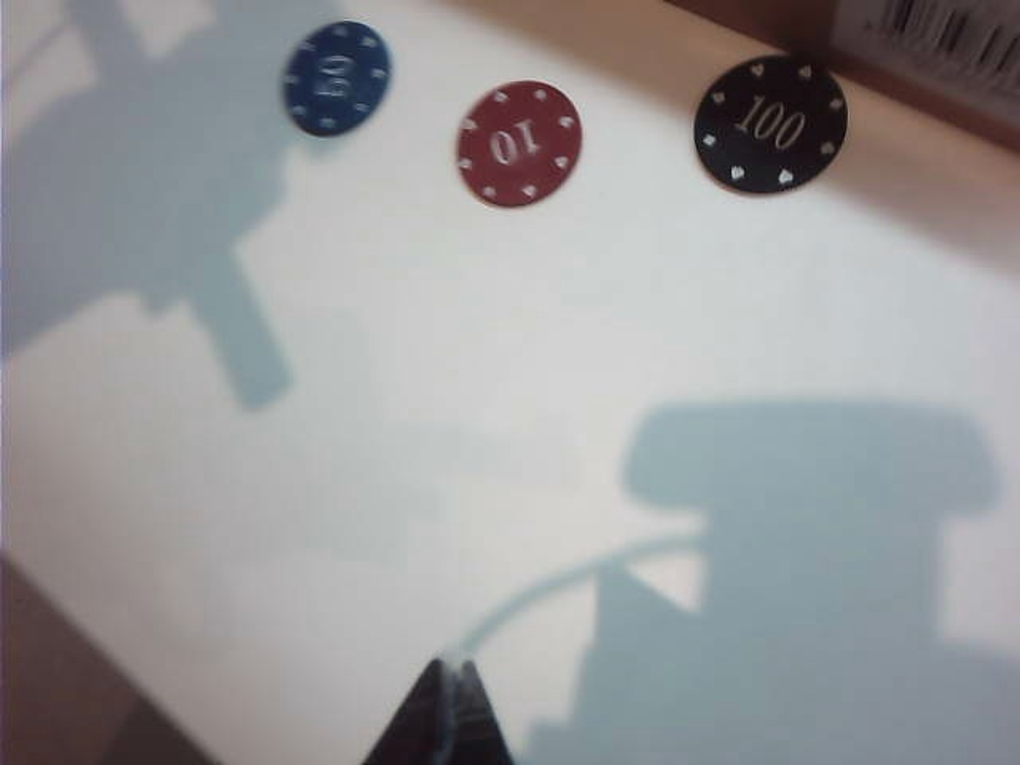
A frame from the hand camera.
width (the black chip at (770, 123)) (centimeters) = 3.8
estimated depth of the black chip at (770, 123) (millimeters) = 193
